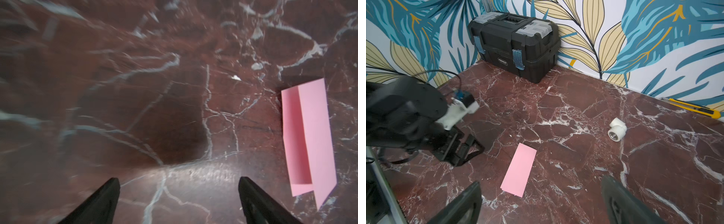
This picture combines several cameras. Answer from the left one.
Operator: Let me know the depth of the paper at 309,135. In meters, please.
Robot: 0.146m or so.
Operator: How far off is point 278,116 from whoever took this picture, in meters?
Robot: Roughly 0.142m from the viewpoint.
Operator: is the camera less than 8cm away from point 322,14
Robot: No
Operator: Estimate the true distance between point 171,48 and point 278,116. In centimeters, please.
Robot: Best guess: 13.9cm.
